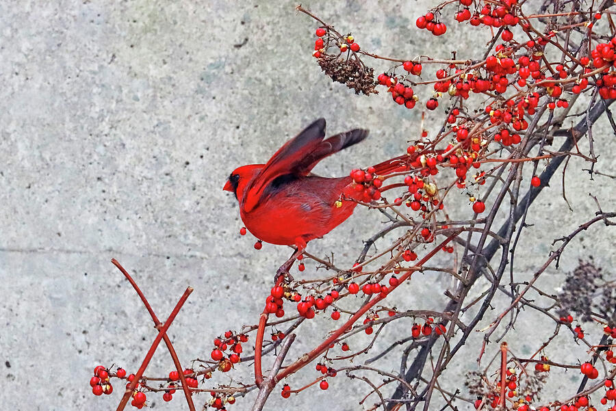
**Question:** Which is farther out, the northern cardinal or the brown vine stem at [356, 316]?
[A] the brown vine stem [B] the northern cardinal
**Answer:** [B] the northern cardinal

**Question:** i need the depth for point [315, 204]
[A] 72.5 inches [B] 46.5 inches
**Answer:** [B] 46.5 inches

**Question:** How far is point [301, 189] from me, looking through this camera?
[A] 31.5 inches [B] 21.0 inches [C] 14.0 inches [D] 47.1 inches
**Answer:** [D] 47.1 inches

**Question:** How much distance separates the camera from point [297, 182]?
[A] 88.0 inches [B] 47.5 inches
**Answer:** [B] 47.5 inches

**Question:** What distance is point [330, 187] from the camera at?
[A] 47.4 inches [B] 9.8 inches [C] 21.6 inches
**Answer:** [A] 47.4 inches

